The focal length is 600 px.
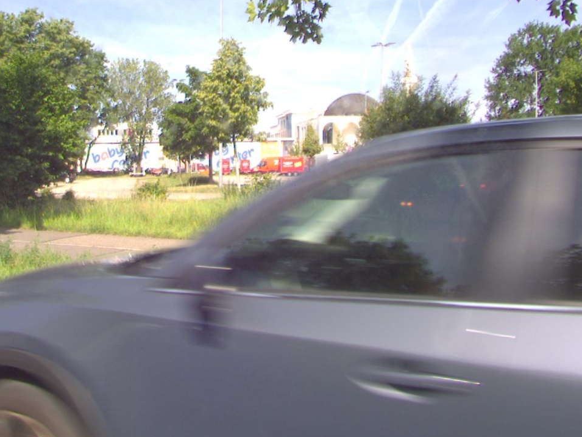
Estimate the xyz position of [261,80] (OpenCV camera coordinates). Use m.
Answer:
(-1.20, -5.24, 23.70)

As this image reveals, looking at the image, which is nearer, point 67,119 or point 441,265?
point 441,265

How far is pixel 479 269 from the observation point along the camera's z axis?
10.3 ft

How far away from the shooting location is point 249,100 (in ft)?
74.8

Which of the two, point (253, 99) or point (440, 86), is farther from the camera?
point (253, 99)

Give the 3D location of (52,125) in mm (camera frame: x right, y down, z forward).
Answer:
(-7623, -2835, 18035)

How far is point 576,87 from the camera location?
3140 cm

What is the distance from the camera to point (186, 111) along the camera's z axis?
37.6 m

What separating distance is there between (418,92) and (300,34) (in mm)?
7765

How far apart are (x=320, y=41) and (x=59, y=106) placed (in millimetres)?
14074

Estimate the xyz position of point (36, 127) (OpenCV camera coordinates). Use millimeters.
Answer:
(-7968, -2730, 17583)

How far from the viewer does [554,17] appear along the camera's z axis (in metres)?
7.97

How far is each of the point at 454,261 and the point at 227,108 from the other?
65.7 feet

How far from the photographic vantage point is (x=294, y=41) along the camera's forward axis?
7.10m

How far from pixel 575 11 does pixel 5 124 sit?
1566cm

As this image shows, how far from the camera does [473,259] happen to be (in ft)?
10.3

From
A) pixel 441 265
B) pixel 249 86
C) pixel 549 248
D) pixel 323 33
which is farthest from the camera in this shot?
pixel 249 86

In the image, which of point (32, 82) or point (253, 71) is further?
point (253, 71)

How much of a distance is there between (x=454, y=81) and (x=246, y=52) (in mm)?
11547

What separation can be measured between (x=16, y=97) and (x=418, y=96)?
11.7m

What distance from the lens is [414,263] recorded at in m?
3.22

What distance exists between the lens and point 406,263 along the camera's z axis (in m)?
3.27

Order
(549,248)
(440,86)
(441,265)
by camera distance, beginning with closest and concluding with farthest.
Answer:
1. (549,248)
2. (441,265)
3. (440,86)
